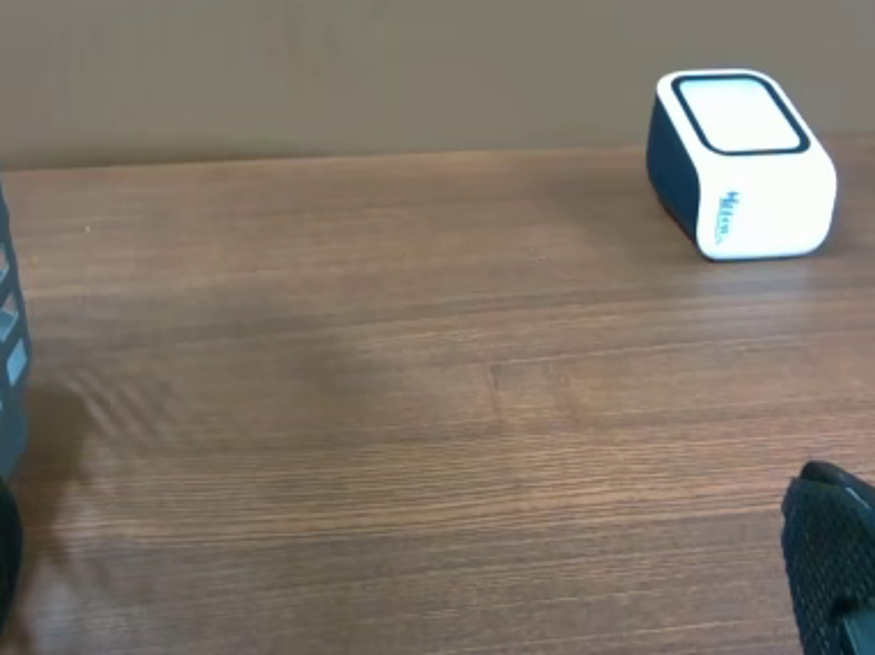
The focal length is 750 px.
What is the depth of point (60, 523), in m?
0.30
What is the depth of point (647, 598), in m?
0.27
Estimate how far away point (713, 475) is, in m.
0.32
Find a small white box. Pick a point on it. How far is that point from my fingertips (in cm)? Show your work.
Where the fingertips would meet: at (401, 507), depth ≈ 9.5 cm
Small white box: at (741, 172), depth ≈ 45.0 cm
Forward = object depth - fingertip depth = 45.0 - 9.5 = 35.5 cm
Right of the fingertips ≈ 20.3 cm
Down from the fingertips ≈ -7.7 cm
Distance = √(forward² + right² + down²) = √(35.5² + 20.3² + (-7.7)²) = 41.6 cm
